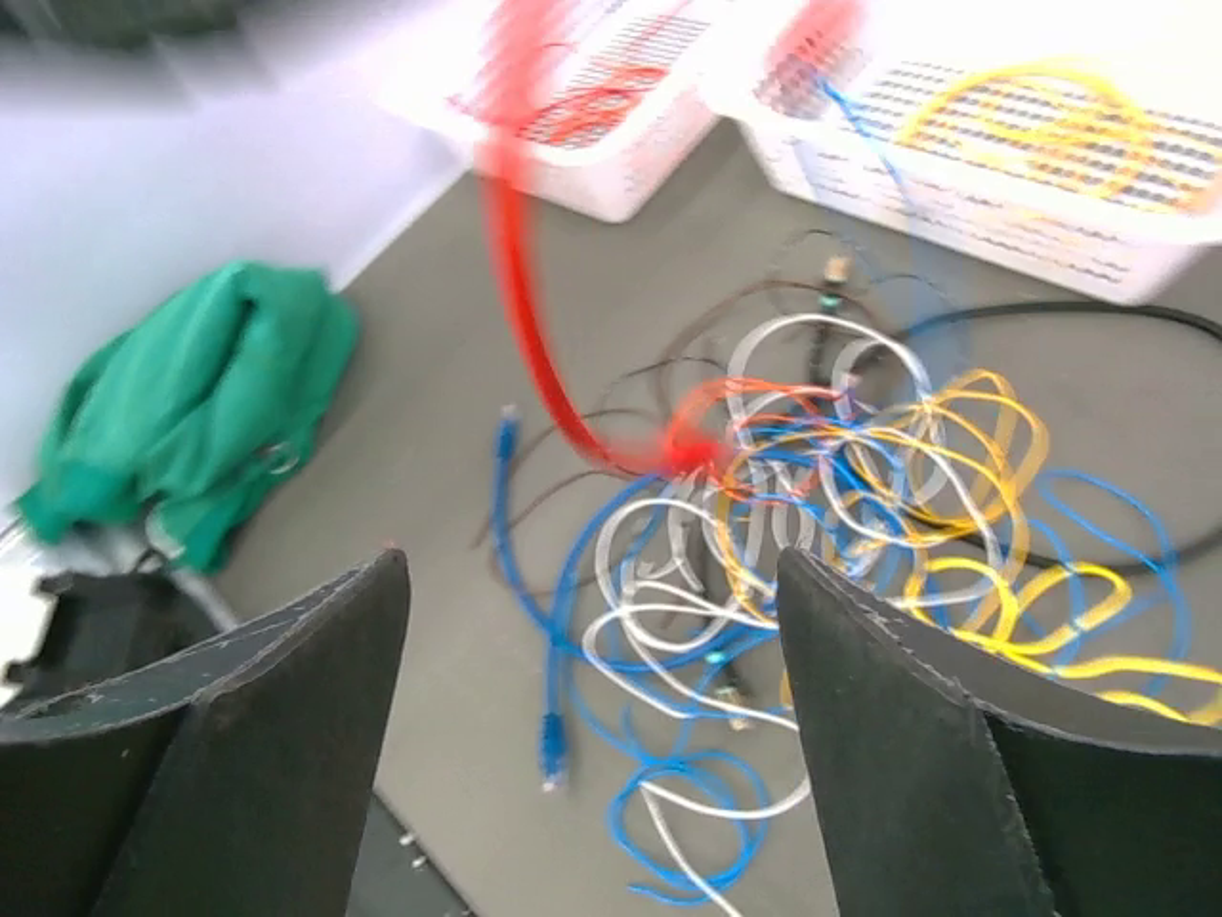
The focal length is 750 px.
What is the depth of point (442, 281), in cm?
65.9
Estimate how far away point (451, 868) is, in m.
0.42
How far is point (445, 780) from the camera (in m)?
0.44
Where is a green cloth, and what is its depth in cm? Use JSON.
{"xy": [180, 425], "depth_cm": 53.7}
